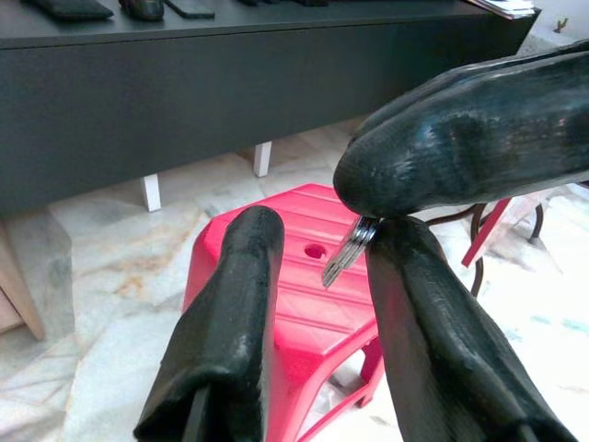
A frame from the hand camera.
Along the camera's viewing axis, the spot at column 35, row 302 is 85.8cm out.
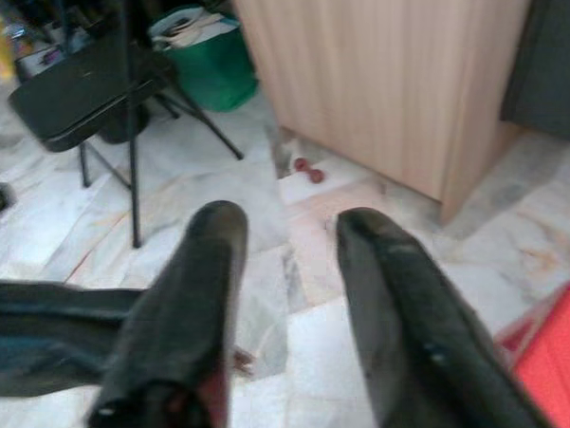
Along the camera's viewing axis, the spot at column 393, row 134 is 83.1cm out.
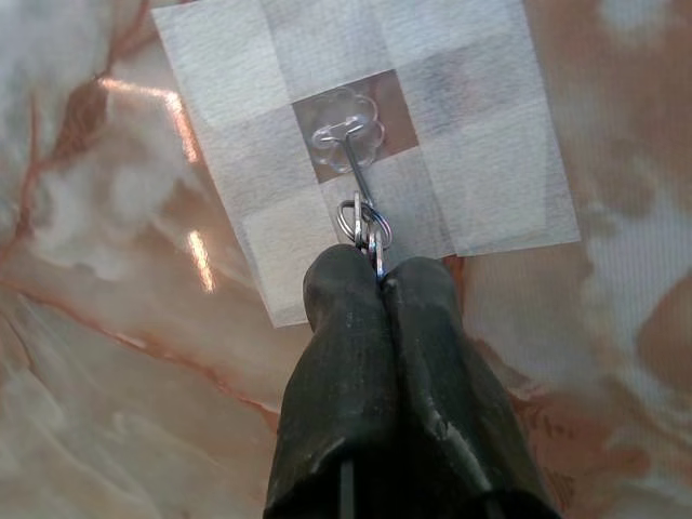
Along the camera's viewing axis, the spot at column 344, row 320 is 7.4cm out.
